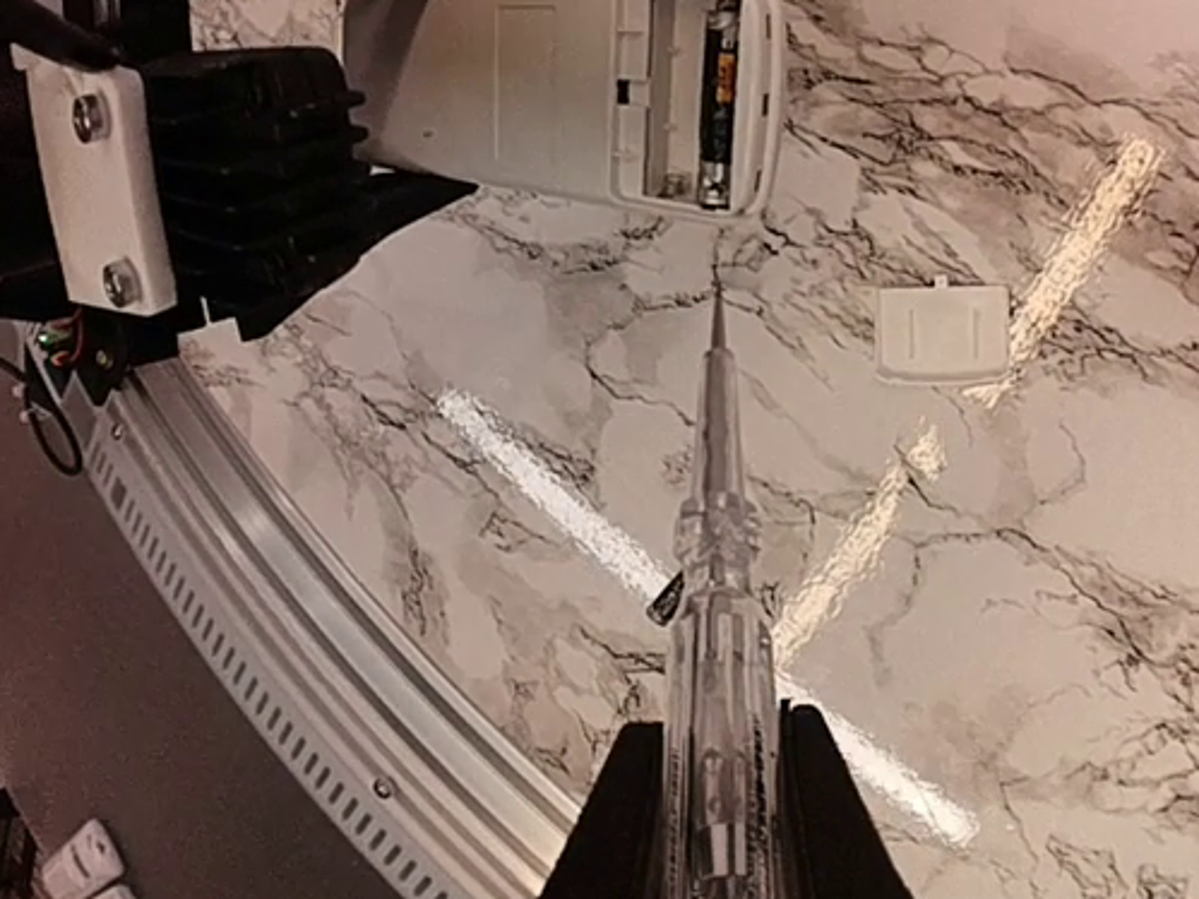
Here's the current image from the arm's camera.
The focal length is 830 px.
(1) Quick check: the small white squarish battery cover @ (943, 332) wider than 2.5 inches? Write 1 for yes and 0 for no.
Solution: 0
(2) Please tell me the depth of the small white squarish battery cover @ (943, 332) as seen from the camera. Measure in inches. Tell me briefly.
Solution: It's about 11.4 inches away.
